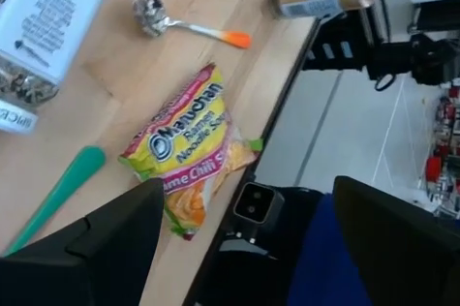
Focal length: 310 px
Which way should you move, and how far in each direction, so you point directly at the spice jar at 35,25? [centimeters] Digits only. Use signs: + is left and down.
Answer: [+11.0, -5.3]
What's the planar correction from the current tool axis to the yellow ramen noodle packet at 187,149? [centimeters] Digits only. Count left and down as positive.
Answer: [+3.8, +4.3]
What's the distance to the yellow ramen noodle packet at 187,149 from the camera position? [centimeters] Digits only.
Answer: 25.5
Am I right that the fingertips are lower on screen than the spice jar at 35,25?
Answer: yes
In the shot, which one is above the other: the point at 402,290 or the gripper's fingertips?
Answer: the gripper's fingertips
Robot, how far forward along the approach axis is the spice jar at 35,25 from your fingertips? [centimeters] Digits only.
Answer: 8.0
